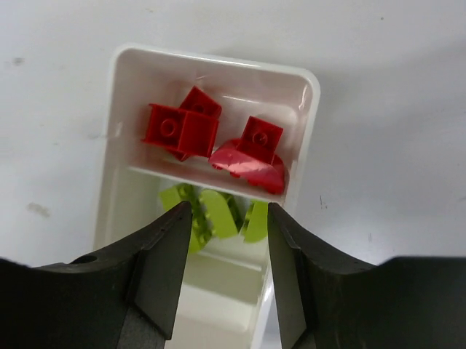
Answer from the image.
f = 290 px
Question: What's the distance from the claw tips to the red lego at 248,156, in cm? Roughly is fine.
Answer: It's 8 cm.

